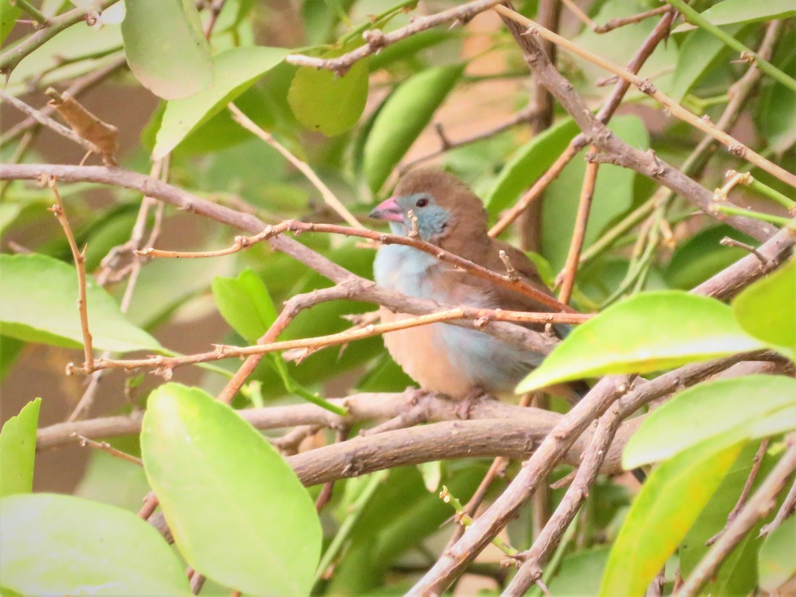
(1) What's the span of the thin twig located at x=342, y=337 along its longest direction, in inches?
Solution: 5.9 inches
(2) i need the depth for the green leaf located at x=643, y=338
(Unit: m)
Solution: 0.306 metres
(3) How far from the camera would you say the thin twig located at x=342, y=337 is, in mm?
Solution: 374 millimetres
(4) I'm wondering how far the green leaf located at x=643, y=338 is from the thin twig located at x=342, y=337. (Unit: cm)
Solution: 10.1 centimetres
